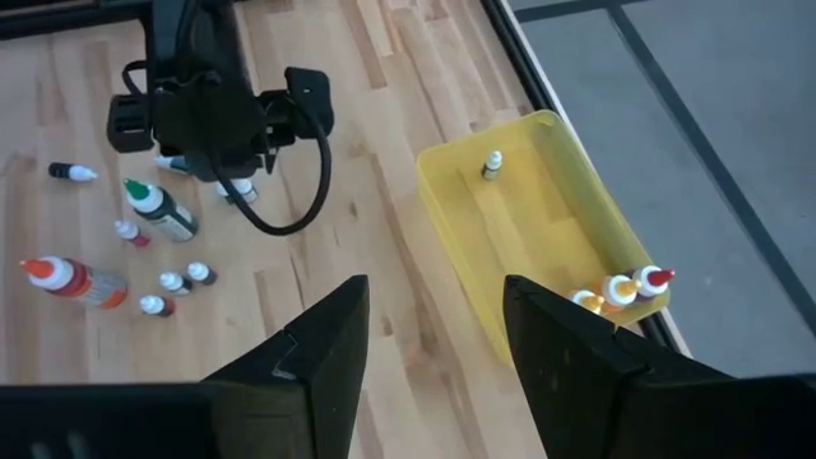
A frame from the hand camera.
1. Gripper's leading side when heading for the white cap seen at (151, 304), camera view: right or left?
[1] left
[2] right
[1] left
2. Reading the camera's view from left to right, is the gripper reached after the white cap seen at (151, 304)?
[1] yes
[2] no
[1] yes
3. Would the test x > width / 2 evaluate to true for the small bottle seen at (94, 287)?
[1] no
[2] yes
[1] no
